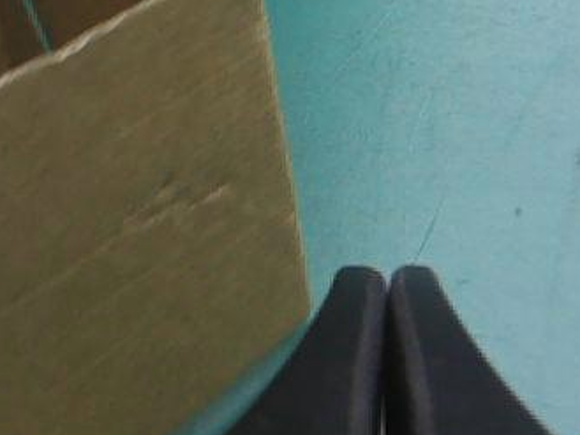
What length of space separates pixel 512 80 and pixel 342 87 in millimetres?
78

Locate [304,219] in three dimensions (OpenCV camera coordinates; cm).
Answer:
(0.6, 0.1, 36.8)

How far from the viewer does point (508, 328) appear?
33.7cm

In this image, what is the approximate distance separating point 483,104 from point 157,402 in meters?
0.184

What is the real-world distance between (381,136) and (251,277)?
4.35 inches

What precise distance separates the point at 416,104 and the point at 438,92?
0.46 inches

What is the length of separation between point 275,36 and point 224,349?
0.161m

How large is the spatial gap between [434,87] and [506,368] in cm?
13.0

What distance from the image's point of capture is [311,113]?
390 mm

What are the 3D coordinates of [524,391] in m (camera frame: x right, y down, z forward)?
(0.087, 0.064, 0.327)

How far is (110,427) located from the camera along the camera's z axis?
307 mm

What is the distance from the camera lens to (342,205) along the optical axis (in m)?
0.368

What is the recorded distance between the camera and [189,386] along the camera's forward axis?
323mm

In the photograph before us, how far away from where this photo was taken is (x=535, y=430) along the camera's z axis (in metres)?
0.082

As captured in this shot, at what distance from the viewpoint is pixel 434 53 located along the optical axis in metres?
0.397

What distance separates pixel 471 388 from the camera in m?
0.088

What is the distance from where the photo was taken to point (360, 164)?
1.231 ft

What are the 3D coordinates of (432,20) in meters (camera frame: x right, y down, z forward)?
(0.068, -0.094, 0.406)
